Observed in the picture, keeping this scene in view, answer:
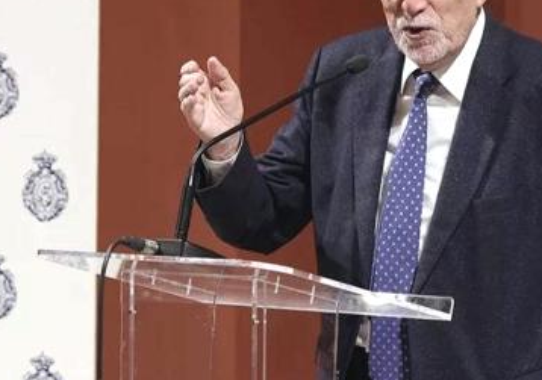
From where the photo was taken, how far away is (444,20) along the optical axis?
18.2ft

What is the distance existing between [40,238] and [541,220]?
9.17ft

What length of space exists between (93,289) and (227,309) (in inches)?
93.8

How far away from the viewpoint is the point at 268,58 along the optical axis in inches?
342

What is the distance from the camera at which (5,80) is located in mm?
8187

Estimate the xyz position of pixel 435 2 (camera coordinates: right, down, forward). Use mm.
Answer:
(258, -295, 5534)

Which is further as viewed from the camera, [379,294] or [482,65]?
[482,65]

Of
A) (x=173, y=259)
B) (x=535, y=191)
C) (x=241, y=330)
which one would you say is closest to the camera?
(x=173, y=259)

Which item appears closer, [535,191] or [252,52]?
[535,191]

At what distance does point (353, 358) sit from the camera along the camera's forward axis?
558cm

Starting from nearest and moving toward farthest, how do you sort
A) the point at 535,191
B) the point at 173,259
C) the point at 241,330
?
the point at 173,259
the point at 535,191
the point at 241,330

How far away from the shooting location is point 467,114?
18.2 ft

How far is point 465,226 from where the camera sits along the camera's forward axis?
18.0 ft

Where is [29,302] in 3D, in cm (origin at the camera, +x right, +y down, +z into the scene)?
(-56, 26, 818)

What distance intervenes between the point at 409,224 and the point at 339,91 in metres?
0.52

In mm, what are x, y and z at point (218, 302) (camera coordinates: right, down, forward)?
(-74, 160, 5018)

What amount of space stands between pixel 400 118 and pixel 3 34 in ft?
8.56

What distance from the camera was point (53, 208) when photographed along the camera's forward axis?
8.16 metres

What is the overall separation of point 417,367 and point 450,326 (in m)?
0.09

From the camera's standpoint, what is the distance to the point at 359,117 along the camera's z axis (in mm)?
5785

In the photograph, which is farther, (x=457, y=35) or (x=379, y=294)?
(x=457, y=35)

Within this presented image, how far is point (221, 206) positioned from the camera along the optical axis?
18.5ft

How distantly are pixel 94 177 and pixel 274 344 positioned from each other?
3.37 metres
